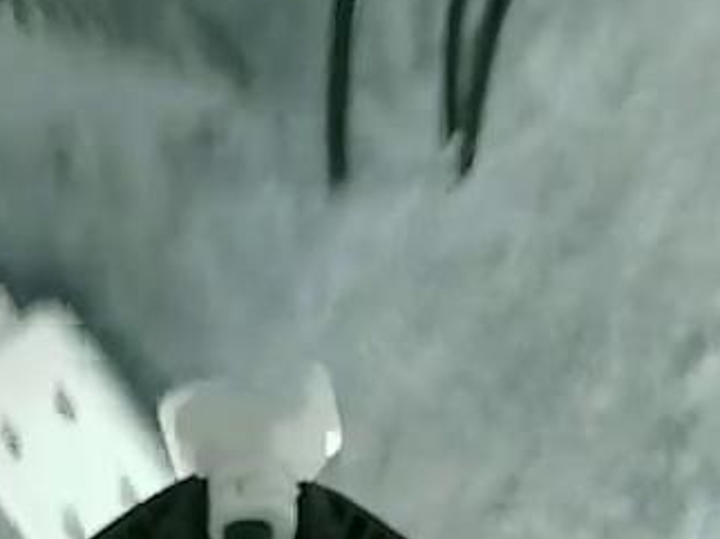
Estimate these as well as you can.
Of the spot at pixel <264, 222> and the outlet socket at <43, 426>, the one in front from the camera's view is the outlet socket at <43, 426>.
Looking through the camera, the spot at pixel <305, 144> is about 0.22m away.
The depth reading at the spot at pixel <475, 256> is 0.22m.
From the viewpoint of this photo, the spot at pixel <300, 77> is 0.22m away.
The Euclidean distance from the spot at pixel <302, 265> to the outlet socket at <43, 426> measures 0.06m.
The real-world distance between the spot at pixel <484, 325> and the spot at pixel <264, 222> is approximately 0.05m.
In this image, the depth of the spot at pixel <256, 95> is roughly 0.21m.
